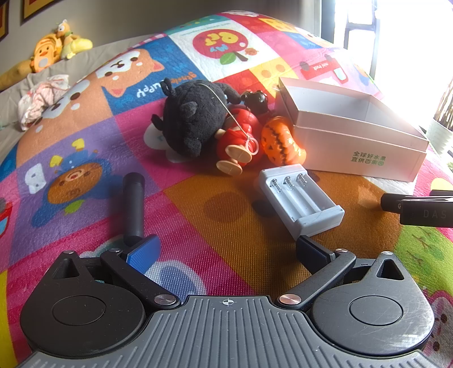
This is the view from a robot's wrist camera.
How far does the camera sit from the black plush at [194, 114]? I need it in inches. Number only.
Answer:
8.1
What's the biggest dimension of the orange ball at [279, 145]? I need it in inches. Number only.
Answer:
2.0
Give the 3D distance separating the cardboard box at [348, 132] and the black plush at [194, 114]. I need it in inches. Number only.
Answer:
6.4
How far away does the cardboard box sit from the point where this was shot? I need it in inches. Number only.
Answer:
7.6
